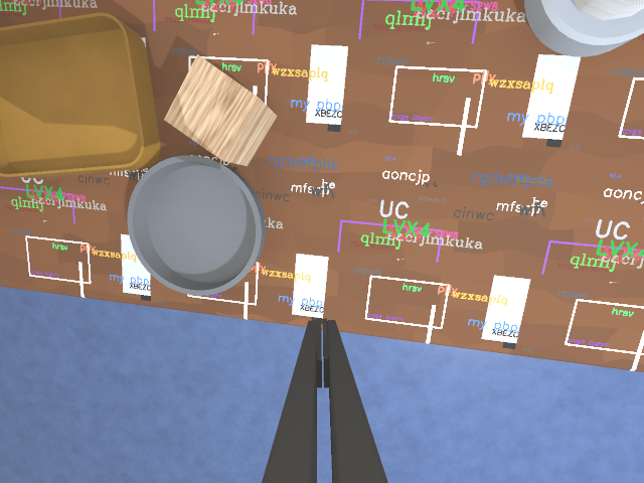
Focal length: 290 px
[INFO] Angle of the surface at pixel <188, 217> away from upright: 90°
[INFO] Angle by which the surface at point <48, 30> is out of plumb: 0°
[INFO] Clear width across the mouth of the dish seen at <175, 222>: 10.9 centimetres
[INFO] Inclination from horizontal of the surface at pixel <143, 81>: 90°
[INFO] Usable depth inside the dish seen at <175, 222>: 1.6 centimetres
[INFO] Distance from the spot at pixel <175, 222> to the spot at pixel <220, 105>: 11.9 centimetres
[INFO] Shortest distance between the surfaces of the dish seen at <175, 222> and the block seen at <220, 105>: 0.7 centimetres
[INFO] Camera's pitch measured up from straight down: 12°
